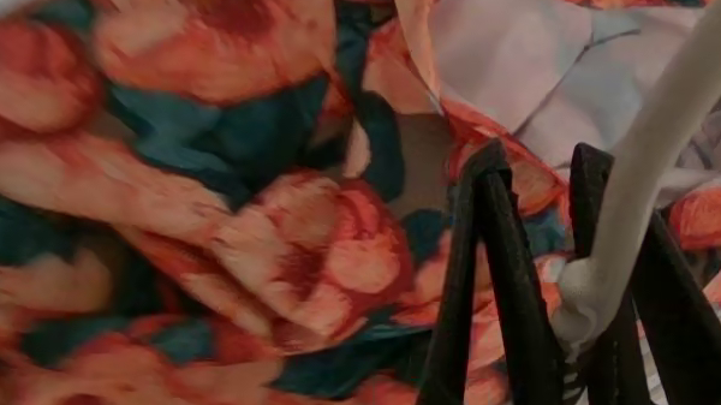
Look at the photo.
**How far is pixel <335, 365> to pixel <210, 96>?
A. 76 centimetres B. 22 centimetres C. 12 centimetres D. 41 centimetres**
C. 12 centimetres

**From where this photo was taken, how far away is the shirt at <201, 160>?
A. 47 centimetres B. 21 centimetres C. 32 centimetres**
C. 32 centimetres

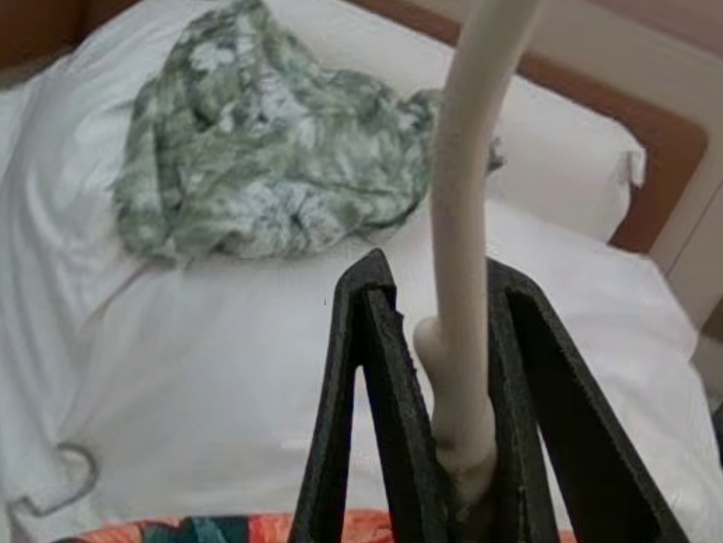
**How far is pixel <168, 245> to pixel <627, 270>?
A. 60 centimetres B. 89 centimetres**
A. 60 centimetres

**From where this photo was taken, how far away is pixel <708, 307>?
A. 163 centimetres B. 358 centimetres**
A. 163 centimetres

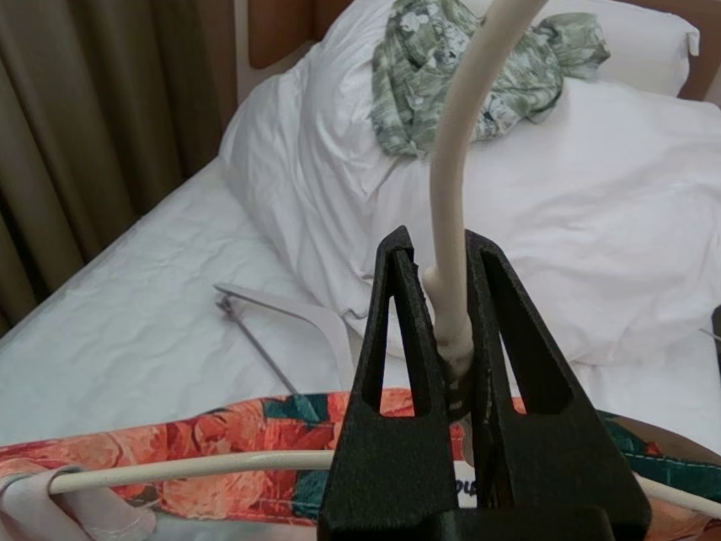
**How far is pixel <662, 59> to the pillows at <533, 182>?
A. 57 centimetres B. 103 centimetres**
A. 57 centimetres

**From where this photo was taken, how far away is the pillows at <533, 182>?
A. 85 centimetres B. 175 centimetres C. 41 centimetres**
A. 85 centimetres

